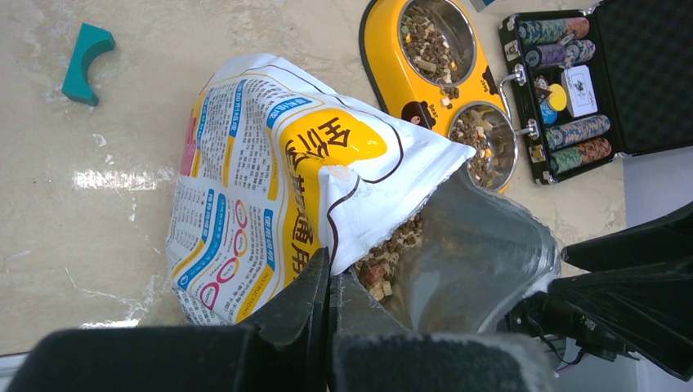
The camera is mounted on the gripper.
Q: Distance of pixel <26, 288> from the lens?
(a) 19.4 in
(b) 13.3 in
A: b
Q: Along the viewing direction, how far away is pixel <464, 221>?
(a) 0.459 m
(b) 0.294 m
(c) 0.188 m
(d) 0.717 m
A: b
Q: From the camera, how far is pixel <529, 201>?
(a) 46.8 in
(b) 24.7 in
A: b
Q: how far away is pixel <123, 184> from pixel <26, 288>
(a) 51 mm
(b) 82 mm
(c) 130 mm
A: c
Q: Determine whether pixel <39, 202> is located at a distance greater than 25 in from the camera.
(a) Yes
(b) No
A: b
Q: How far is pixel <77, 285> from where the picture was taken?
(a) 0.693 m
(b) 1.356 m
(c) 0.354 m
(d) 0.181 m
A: c
